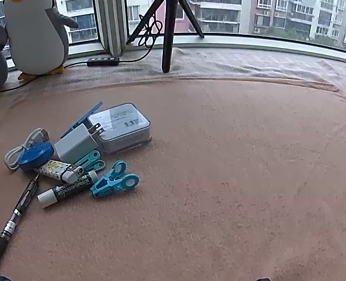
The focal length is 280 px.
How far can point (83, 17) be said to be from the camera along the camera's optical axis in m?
0.595

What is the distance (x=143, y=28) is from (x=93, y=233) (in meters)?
0.492

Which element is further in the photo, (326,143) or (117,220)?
(326,143)

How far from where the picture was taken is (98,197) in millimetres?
288

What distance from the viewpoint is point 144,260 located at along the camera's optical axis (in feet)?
0.766

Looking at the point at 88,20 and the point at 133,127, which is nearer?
the point at 133,127

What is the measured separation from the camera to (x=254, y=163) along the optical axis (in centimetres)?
34.2

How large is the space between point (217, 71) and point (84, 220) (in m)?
0.421

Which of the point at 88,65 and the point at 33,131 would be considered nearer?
the point at 33,131

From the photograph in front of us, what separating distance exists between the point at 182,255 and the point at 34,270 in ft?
0.471

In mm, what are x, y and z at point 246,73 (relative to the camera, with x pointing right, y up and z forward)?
(158, 146, 565)

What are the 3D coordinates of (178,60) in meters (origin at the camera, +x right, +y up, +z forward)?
(0.015, 0.178, 0.594)

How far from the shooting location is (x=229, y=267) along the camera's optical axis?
232 mm

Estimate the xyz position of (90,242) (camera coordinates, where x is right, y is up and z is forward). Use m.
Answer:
(-0.079, -0.097, 0.245)

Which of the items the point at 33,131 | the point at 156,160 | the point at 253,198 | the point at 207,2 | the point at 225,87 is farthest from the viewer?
the point at 207,2

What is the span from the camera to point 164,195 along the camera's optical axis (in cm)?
29.6

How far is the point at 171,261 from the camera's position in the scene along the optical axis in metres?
0.235

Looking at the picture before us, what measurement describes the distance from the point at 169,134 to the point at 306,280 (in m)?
0.251

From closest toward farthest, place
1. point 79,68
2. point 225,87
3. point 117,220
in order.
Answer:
point 117,220, point 225,87, point 79,68

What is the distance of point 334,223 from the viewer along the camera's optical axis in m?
0.275

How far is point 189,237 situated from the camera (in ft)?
0.840

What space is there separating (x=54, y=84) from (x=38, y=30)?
0.391 ft

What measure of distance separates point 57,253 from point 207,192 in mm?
172
